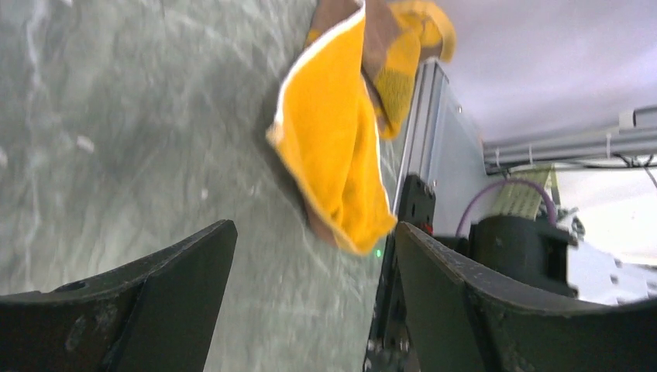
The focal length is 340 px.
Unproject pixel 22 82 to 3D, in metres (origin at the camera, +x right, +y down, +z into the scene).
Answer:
(-0.134, -0.046, 0.146)

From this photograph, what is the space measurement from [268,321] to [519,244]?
0.217 m

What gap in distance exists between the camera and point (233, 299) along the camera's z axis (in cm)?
21.7

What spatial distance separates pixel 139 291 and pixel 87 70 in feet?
0.469

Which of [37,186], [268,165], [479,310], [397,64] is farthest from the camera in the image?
[397,64]

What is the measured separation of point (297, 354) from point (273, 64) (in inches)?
8.76

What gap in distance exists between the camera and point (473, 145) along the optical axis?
0.589 m

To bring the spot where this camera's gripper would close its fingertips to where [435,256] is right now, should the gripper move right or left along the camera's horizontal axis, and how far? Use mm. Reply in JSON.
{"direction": "right", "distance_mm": 39}

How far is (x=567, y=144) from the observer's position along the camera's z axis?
0.551 meters

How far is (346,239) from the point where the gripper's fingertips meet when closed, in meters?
0.108

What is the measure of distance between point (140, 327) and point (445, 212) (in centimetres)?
45.5

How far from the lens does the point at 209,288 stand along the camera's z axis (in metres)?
0.118

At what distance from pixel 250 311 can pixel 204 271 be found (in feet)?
0.417

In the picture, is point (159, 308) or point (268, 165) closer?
point (159, 308)

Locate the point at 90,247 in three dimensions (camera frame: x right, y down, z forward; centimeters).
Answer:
(-11.5, 2.9, 16.1)

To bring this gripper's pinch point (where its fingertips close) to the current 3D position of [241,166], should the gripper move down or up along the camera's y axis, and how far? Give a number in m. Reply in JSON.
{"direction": "up", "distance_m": 0.032}

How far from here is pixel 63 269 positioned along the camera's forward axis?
0.152m

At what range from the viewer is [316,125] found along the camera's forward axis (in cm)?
24.3

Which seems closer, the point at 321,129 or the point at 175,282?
the point at 175,282

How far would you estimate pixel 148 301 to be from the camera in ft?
0.256

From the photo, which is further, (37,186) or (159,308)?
(37,186)

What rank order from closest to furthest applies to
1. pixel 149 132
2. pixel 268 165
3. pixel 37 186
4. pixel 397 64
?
pixel 37 186 < pixel 149 132 < pixel 268 165 < pixel 397 64

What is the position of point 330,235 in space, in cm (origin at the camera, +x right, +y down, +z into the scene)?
(0.2, 3.8, 26.8)

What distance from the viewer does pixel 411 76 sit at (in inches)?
13.01

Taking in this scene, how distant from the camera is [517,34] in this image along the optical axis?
1.354 feet

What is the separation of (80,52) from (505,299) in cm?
20.4

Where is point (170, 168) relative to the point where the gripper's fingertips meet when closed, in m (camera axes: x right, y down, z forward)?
(-0.084, -0.029, 0.042)
